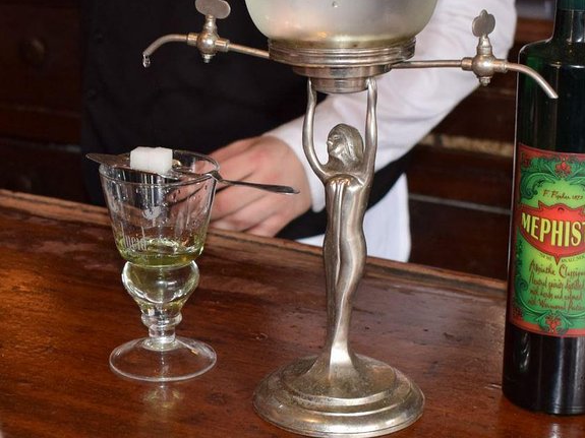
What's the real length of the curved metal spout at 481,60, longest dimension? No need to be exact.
Somewhere around 0.1m.
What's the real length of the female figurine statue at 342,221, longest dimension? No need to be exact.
Somewhere around 0.2m.
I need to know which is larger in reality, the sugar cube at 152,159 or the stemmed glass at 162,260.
The stemmed glass is the bigger object.
